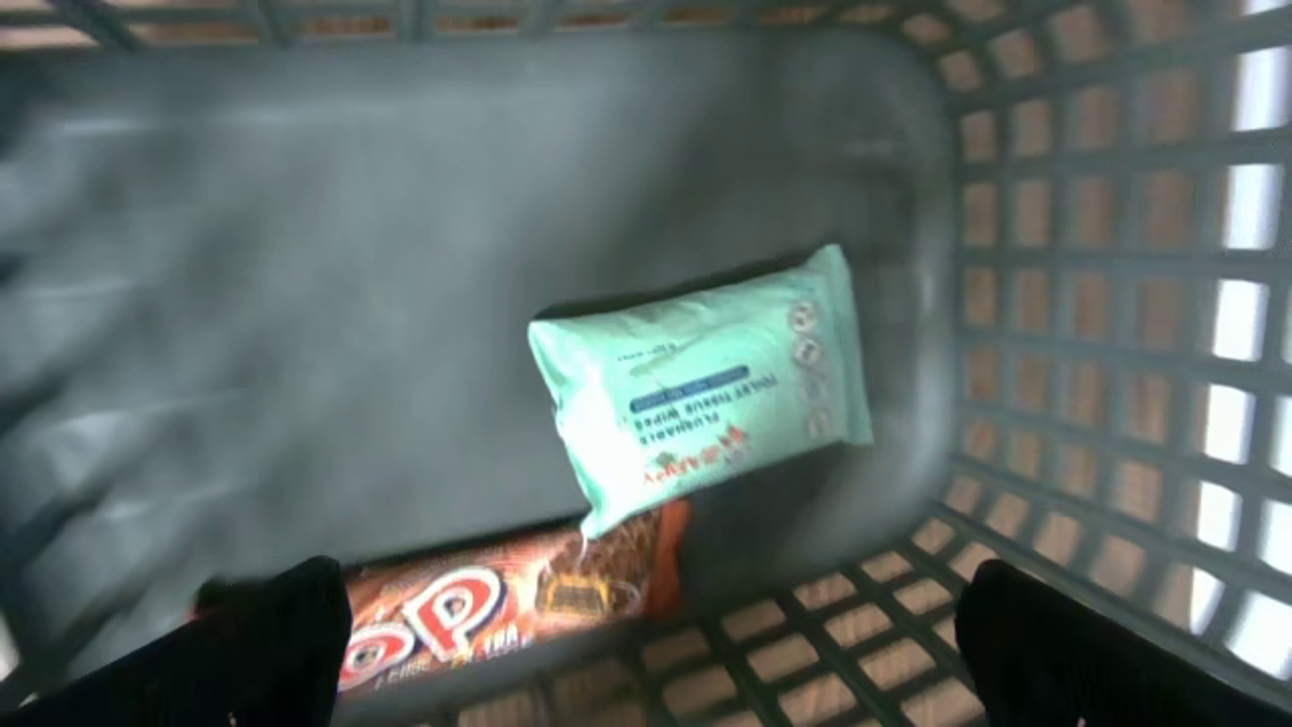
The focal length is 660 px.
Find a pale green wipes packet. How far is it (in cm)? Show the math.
Location: (707, 384)
Opposite edges: (686, 296), (736, 475)
Size in the image = sqrt((736 - 686)^2 + (475 - 296)^2) = 186 px
Real size ≈ 7.3 cm
Depth = focal length * real size / size in the image = 660 * 7.3 / 186 = 25.9 cm
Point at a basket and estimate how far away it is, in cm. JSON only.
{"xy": [1030, 148], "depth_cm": 24.9}
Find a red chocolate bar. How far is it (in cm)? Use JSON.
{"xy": [455, 608], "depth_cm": 23.3}
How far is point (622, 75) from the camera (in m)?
0.236
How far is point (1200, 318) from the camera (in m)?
0.209
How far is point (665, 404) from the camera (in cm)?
24.0
